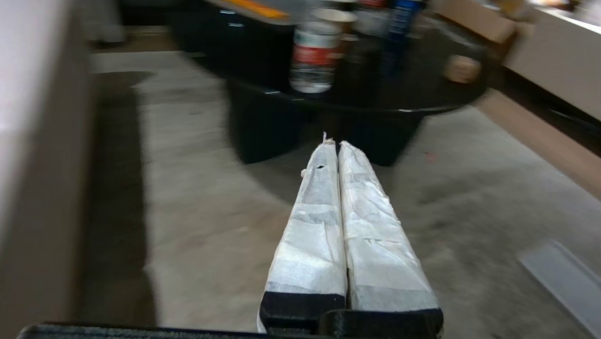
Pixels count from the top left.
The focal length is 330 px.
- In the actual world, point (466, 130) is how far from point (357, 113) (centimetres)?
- Approx. 103.0 centimetres
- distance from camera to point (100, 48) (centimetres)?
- Approx. 158.8 centimetres
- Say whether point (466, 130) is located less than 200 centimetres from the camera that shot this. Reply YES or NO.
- YES
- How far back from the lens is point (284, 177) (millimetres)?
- Approx. 1087 millimetres
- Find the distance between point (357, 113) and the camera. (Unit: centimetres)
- Approx. 62.8 centimetres
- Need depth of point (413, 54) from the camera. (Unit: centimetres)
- Approx. 87.0 centimetres
